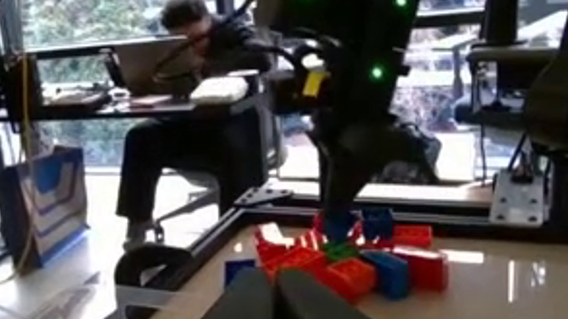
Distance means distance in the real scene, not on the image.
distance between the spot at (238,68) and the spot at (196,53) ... 0.16m
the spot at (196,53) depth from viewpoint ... 2.27m
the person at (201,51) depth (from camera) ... 2.27m
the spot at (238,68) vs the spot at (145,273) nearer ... the spot at (145,273)
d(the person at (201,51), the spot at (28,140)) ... 0.91m
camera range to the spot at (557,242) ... 0.66m
